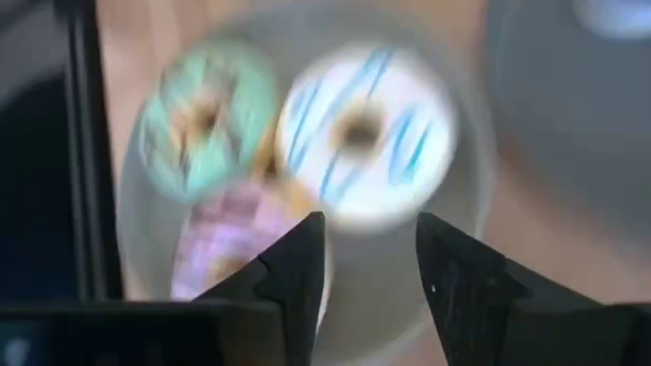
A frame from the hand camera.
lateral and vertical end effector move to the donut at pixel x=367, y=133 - left: 0 cm, up: 2 cm
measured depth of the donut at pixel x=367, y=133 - 15 cm
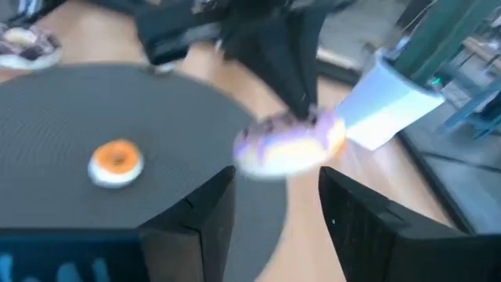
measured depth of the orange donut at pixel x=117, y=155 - 26 cm
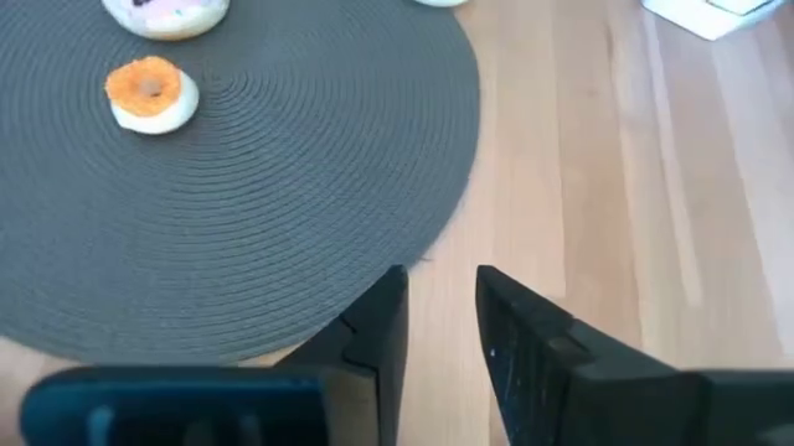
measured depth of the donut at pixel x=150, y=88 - 24 cm
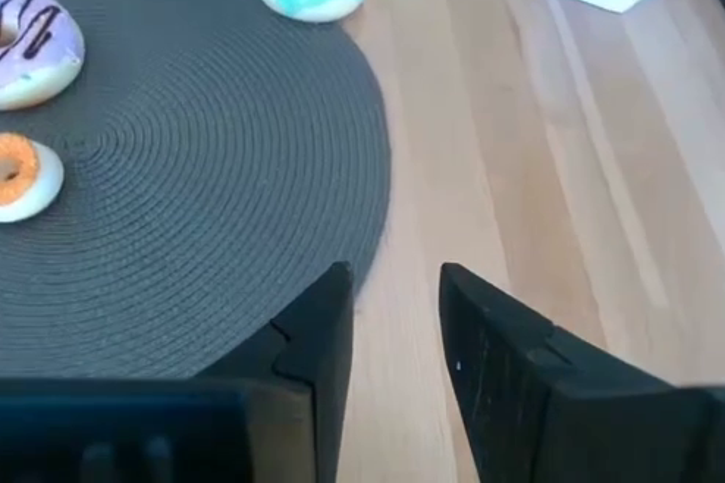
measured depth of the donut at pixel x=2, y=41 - 28 cm
